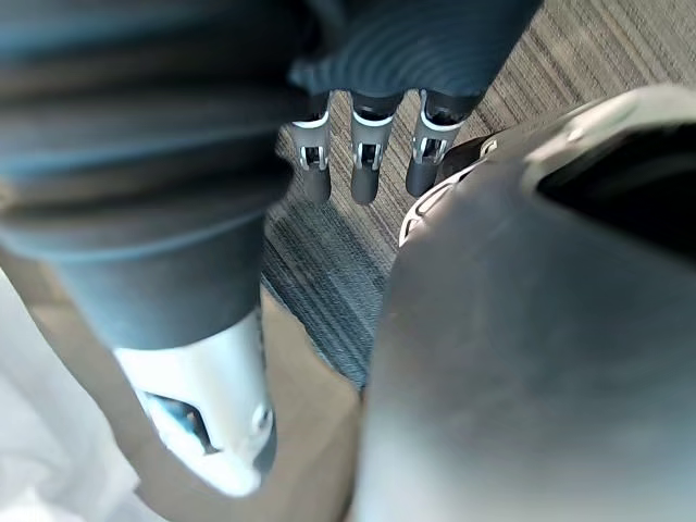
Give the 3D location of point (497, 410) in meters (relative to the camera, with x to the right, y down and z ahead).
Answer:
(0.051, 0.044, 0.105)

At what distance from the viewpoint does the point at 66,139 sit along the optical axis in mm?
52

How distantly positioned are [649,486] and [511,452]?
32 mm

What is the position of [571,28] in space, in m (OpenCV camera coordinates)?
(0.326, -0.345, 0.454)

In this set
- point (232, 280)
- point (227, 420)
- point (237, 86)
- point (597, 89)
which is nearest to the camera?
point (237, 86)

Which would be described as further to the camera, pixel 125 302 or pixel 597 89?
pixel 597 89

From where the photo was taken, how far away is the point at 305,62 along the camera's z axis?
60mm

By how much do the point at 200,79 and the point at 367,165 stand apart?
0.12m

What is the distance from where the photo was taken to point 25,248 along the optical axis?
0.176 ft

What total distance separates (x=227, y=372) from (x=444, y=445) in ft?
0.24

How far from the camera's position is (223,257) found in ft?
0.22

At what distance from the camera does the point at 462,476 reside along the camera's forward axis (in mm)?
99

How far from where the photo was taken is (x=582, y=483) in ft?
0.28

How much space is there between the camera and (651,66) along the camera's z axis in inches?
17.39

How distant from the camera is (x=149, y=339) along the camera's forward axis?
7.6 centimetres

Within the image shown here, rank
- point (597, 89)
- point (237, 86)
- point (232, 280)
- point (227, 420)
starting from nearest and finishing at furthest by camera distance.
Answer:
point (237, 86) → point (232, 280) → point (227, 420) → point (597, 89)

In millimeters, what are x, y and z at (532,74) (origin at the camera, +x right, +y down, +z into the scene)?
(283, -293, 480)

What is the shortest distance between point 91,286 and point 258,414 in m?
0.07

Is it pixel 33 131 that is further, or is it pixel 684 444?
pixel 684 444

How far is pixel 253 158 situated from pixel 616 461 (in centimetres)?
11.8

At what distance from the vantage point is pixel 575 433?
94 millimetres

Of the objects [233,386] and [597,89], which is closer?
[233,386]

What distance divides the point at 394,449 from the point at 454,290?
0.07 metres
